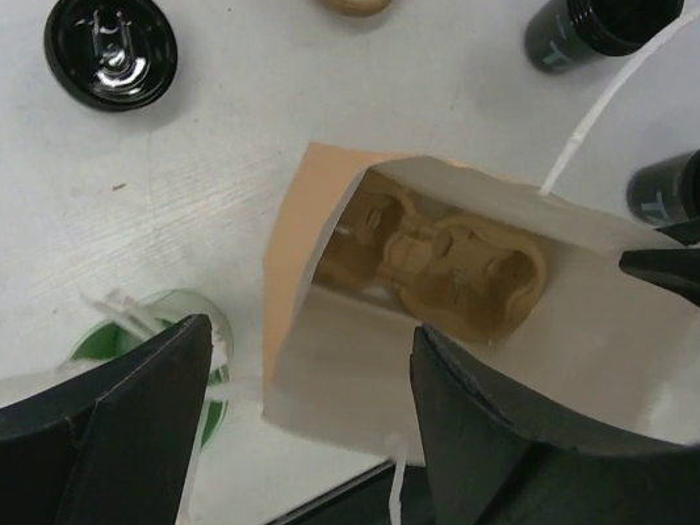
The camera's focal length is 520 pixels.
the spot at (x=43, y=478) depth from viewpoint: 6 cm
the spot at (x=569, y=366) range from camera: 34 cm
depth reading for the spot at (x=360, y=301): 44 cm
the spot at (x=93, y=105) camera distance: 39 cm
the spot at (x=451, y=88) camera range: 51 cm
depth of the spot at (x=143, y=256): 46 cm
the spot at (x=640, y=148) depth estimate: 56 cm
